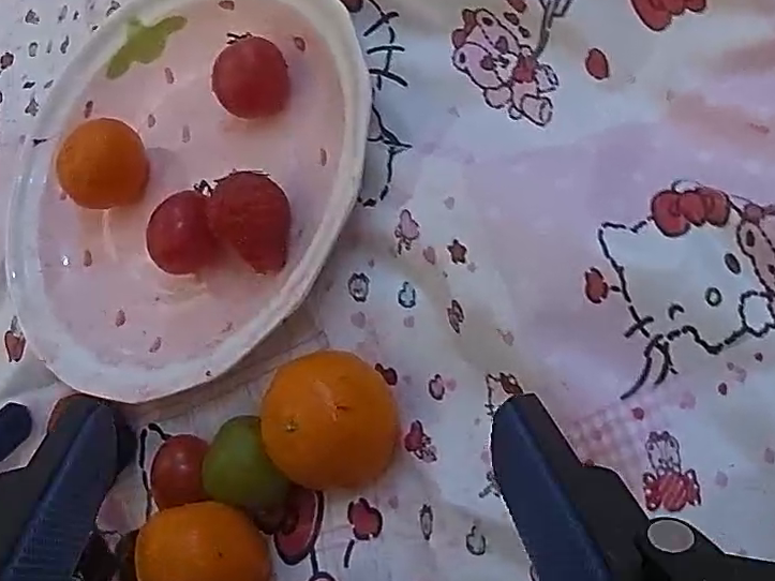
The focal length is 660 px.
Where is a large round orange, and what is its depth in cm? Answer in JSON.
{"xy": [331, 425], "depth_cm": 18.7}
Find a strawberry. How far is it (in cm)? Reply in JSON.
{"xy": [249, 207], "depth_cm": 24.0}
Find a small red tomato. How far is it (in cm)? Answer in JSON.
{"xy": [249, 76], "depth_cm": 26.3}
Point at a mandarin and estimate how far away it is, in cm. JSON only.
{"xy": [100, 164], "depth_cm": 28.4}
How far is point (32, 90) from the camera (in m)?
0.355
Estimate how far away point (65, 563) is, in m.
0.088
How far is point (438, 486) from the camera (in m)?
0.186
